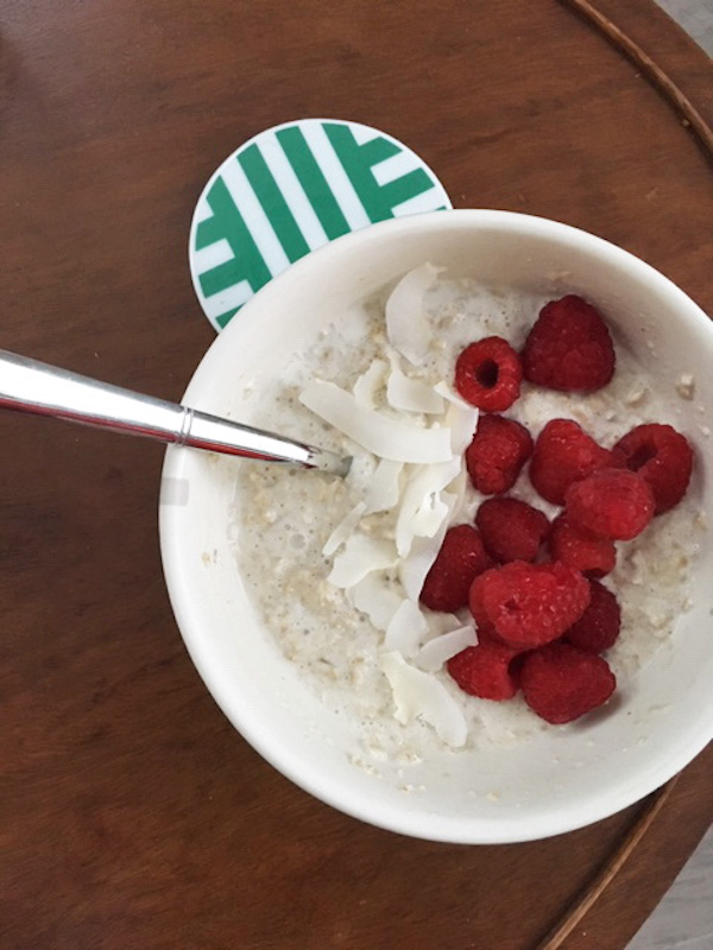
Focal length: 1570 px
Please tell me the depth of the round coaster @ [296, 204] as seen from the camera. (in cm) 48.1 cm.
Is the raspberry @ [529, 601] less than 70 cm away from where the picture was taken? Yes.
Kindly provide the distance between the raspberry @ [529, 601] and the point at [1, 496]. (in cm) 16.0 cm.
